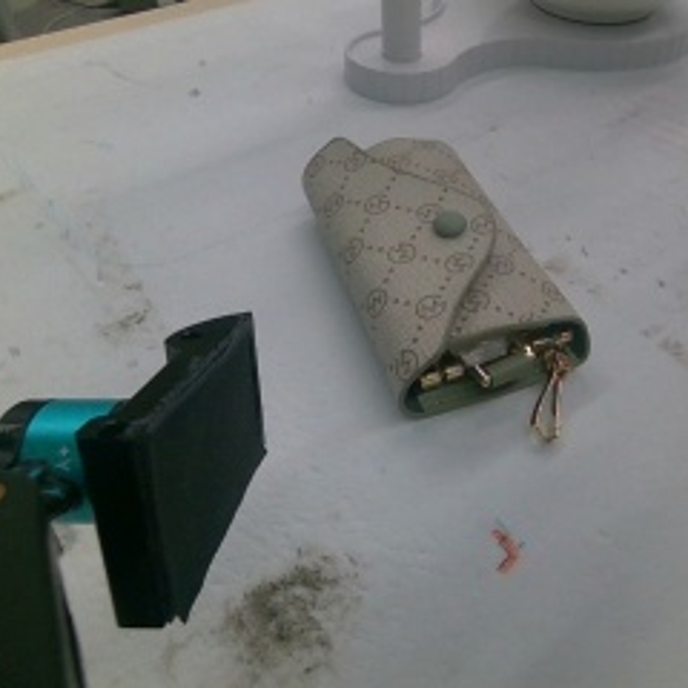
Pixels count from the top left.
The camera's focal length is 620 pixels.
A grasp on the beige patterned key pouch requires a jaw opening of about 6 centimeters.
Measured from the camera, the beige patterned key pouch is 17 centimeters away.
